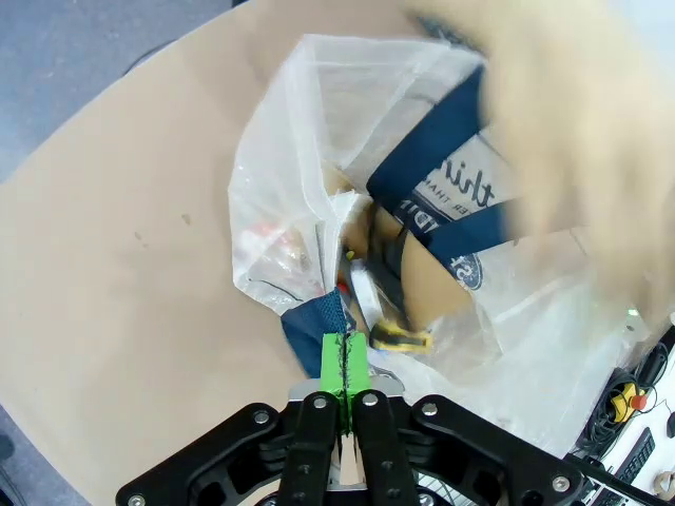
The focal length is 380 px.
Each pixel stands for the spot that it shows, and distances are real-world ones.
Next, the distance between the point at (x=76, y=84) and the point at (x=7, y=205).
110.2 centimeters
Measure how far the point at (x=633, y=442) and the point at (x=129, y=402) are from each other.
118.4 centimeters
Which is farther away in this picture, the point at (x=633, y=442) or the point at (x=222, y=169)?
The point at (x=633, y=442)
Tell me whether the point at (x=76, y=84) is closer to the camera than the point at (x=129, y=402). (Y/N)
N
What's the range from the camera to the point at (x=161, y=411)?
39.4 centimeters
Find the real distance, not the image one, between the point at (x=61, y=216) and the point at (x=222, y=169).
19.9 centimeters
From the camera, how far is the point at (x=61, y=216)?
35.5 centimeters
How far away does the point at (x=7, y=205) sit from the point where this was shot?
33.4 centimeters
